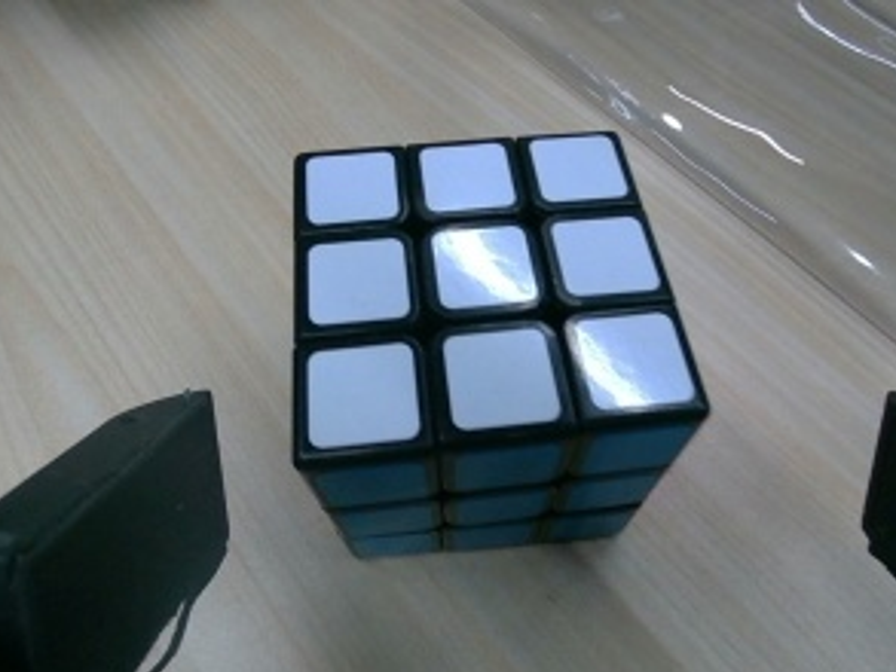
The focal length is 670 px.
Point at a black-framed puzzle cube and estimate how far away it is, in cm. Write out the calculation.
Pixel: (503, 398)
Endpoints: (293, 357), (684, 329)
Apparent size = √((684 − 293)² + (357 − 329)²) = 392 px
True size ≈ 5.5 cm
Depth = focal length × true size / apparent size = 670 × 5.5 / 392 = 9.4 cm
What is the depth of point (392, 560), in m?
0.134
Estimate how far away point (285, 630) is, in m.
0.127
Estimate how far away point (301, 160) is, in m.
0.110
